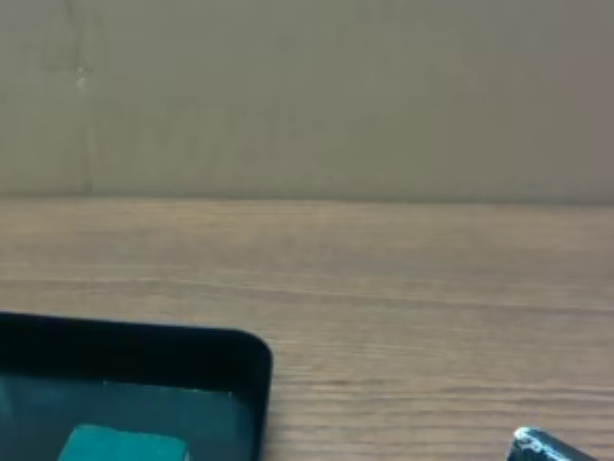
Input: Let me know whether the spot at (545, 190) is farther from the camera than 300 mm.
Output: Yes.
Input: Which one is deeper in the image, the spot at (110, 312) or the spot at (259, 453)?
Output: The spot at (110, 312).
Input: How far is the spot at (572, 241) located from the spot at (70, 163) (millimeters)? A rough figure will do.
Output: Approximately 432 mm.
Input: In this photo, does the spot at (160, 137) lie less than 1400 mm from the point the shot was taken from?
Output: Yes.
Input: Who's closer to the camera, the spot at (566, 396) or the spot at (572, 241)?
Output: The spot at (566, 396).
